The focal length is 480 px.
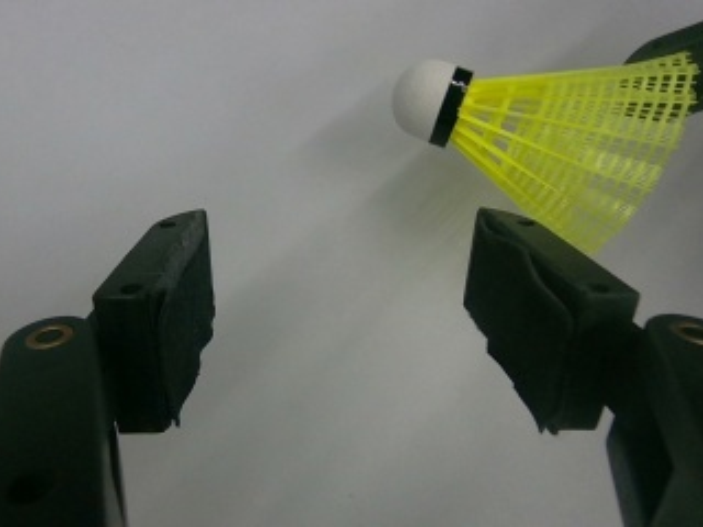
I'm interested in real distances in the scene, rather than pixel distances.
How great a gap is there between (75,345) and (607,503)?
0.665ft

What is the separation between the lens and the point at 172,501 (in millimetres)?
153

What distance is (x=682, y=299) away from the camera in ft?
0.74

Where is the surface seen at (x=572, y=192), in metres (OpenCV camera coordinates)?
(0.069, -0.022, 0.156)

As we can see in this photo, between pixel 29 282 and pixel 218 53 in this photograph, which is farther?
pixel 218 53

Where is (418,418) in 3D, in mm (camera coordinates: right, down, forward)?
(25, 58, 182)

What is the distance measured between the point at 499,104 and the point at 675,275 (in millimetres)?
135

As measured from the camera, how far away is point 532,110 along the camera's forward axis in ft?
0.52

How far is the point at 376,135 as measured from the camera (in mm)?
214

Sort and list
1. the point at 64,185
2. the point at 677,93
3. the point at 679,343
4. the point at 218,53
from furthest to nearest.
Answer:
the point at 218,53 → the point at 64,185 → the point at 677,93 → the point at 679,343

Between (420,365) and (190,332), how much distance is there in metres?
0.12

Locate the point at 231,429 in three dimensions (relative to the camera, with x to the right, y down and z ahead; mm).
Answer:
(-42, 59, 165)

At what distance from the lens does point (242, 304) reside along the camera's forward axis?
7.02 inches

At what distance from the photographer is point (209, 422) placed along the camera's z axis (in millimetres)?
164

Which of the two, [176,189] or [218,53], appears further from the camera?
[218,53]

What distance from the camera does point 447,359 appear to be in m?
0.19

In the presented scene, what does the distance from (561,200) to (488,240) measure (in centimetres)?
7.0

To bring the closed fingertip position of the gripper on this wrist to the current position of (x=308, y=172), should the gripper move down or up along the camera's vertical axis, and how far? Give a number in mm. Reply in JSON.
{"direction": "up", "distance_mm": 34}

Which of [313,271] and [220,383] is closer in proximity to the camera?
[220,383]

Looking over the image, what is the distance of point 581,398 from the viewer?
82 mm

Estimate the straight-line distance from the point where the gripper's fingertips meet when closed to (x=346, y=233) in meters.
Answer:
0.09

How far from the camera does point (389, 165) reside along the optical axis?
0.21 metres

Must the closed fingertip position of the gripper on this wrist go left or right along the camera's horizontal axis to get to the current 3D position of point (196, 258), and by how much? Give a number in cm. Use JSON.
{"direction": "left", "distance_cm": 2.6}

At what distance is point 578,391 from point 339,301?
0.12 meters

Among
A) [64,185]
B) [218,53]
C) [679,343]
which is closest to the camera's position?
[679,343]

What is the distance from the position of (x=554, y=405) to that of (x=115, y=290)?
7.4 cm

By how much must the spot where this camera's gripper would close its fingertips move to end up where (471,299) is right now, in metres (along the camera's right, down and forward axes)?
(0.032, 0.013, 0.002)
